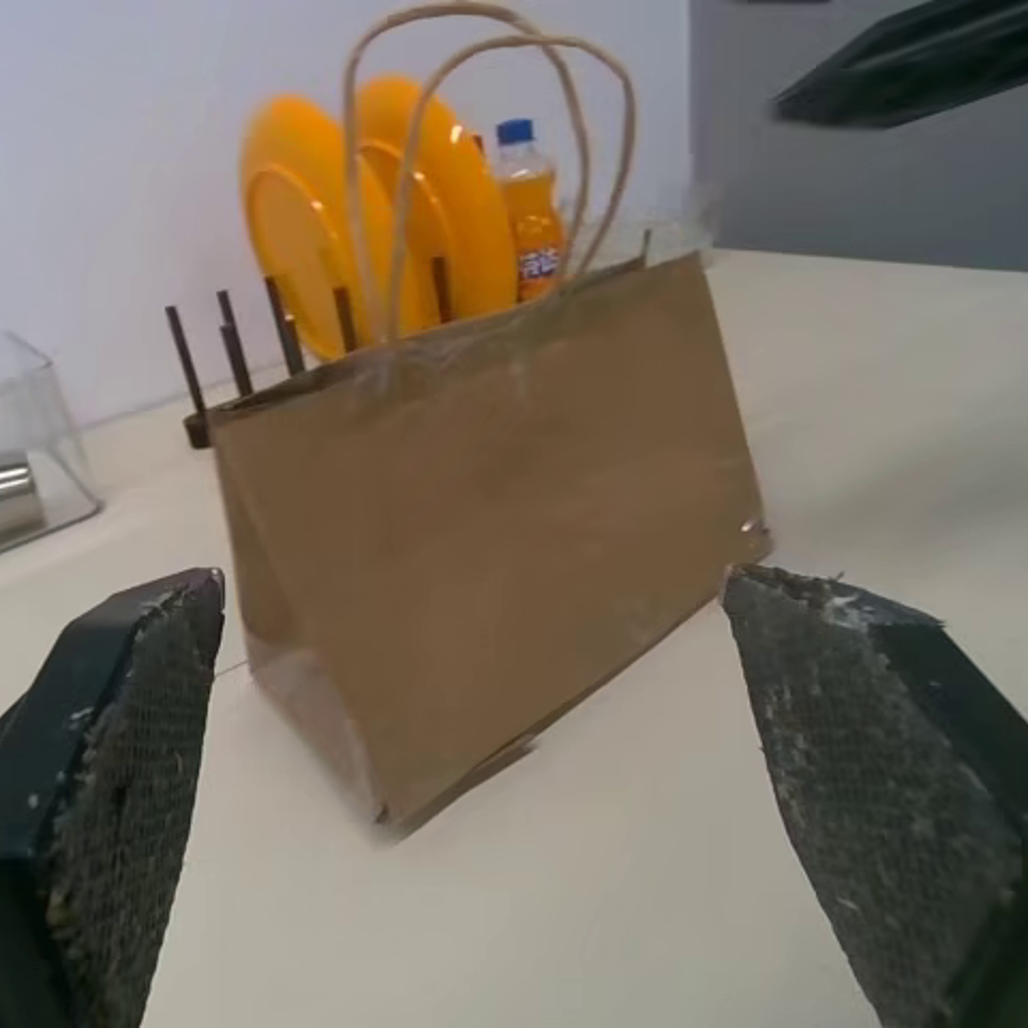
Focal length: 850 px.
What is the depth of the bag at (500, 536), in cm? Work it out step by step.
Actual span ≈ 12.5 cm
Endpoints: (429, 332), (561, 710)
Span in pixels = √((561 − 429)² + (710 − 332)²) = 400 px
Depth = focal length × actual span / span in pixels = 850 × 12.5 / 400 = 26.6 cm
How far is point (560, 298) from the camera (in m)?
0.271
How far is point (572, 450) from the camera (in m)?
0.274
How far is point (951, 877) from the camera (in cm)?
6.2
